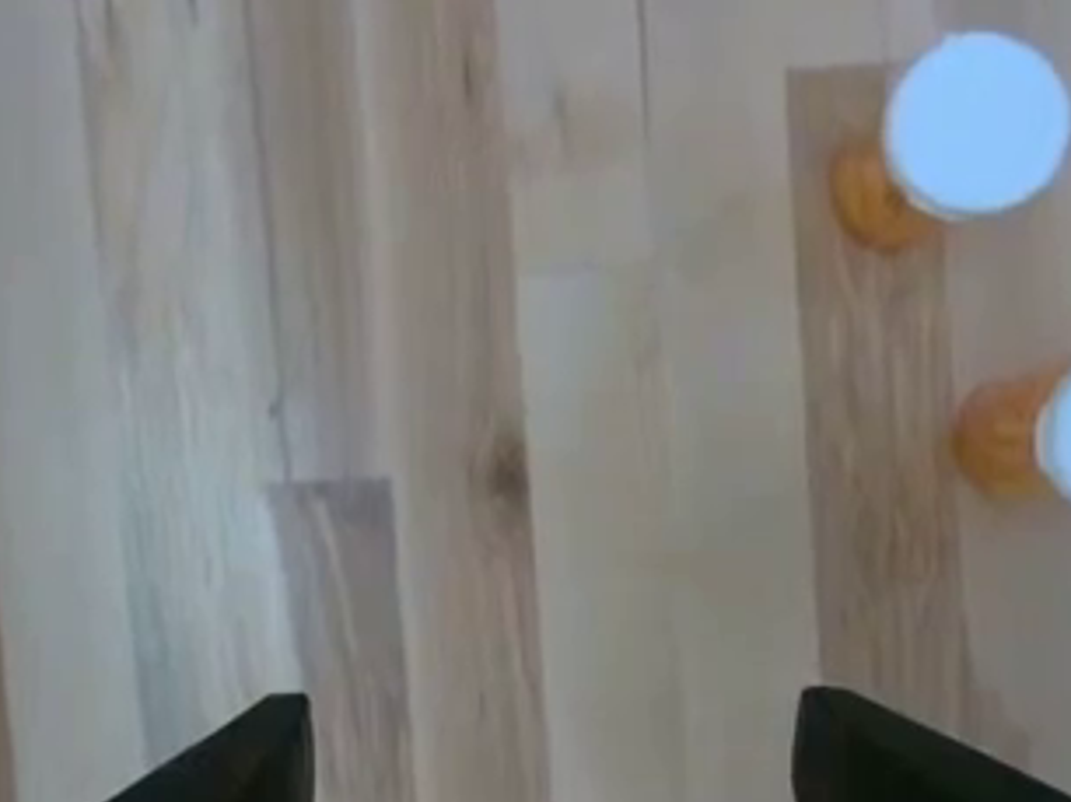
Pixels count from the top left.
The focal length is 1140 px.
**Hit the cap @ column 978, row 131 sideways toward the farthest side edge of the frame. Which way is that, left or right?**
Left.

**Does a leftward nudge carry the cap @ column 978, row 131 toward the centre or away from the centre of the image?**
Toward the centre.

